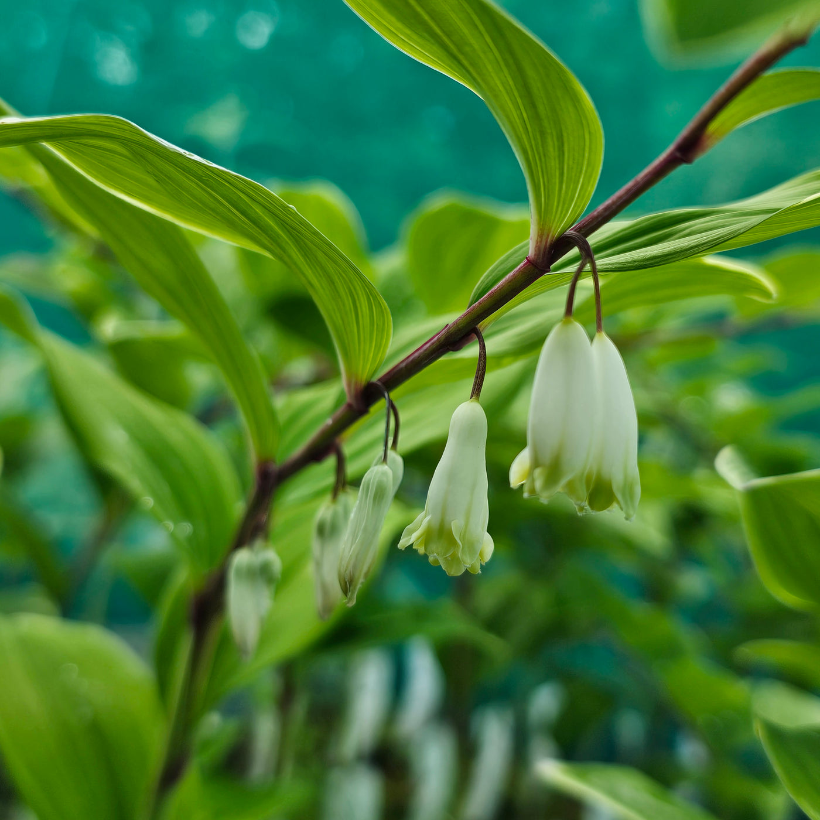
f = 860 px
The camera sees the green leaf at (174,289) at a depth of 0.12 meters.
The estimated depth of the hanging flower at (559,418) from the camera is 0.09 meters.
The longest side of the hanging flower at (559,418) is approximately 0.02 meters.
